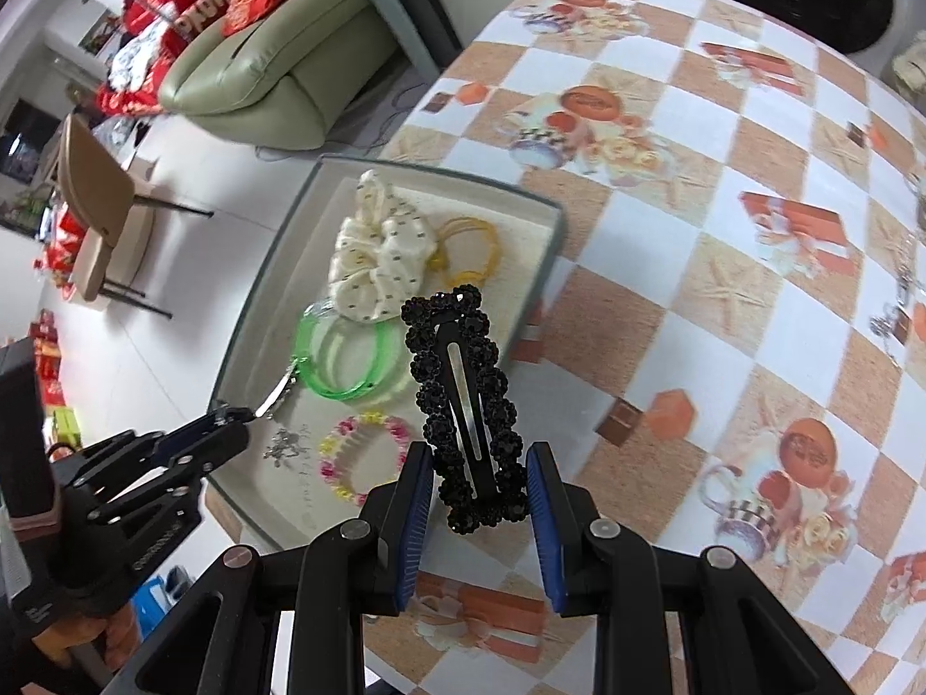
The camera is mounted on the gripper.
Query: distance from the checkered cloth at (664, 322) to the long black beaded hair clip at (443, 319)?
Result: 15.6 cm.
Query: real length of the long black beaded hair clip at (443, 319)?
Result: 7.8 cm.
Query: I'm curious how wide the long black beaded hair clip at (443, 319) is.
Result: 2.6 cm.
